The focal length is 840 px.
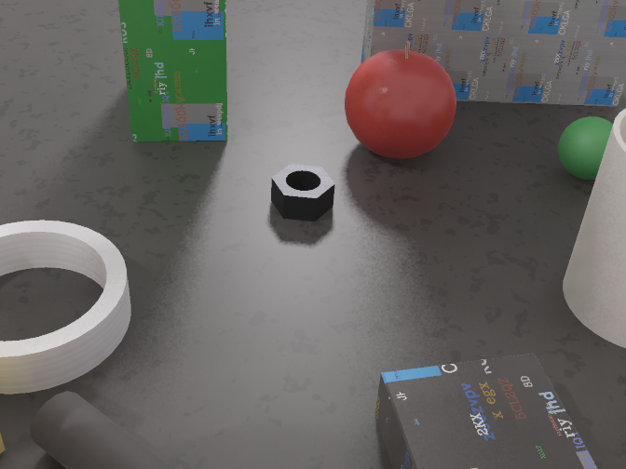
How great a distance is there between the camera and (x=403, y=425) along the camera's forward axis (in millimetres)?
339

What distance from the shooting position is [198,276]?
0.445 metres

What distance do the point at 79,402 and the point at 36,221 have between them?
0.124 metres

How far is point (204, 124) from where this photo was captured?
0.537 m

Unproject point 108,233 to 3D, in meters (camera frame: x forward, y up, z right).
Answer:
(0.469, 0.001, -0.113)

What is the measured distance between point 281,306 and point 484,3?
26.4 cm

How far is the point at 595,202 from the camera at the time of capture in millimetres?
406

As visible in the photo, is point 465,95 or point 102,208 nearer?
point 102,208

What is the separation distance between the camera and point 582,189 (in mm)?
526

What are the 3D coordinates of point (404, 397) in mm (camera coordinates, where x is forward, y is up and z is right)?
(350, -68, 38)

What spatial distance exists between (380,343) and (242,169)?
0.164 metres

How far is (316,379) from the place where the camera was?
0.394m

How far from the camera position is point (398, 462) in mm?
346

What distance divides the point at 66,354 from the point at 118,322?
0.031m

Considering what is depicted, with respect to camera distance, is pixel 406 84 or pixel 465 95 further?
pixel 465 95

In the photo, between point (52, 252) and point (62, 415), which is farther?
point (52, 252)

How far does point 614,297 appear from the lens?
16.04 inches
